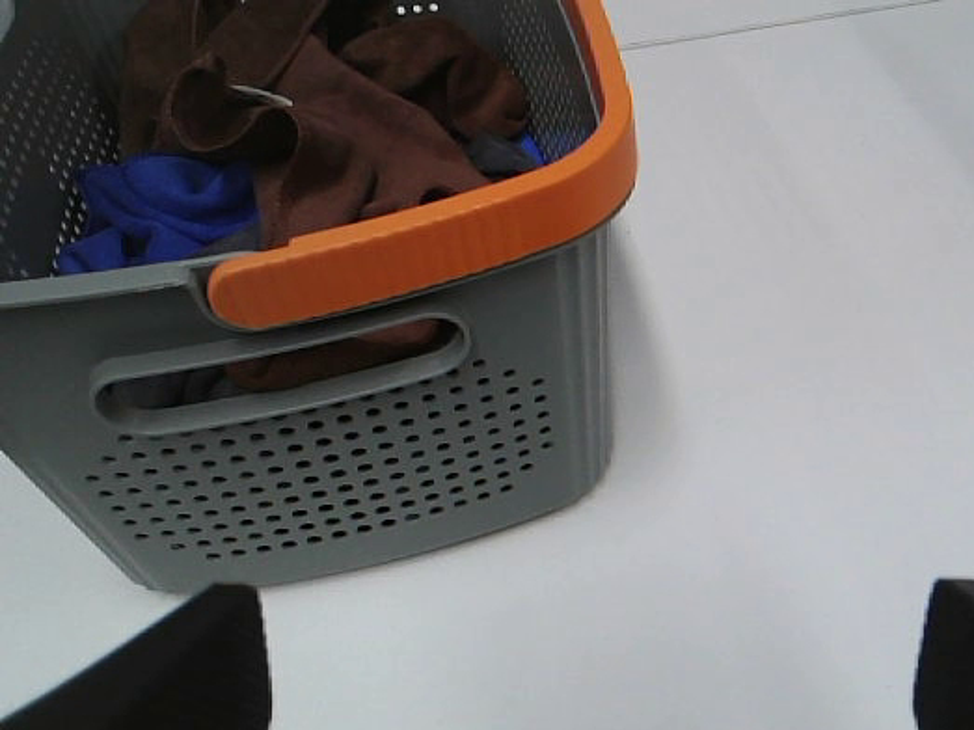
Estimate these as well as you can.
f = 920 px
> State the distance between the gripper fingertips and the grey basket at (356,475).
About 0.257 m straight-line.
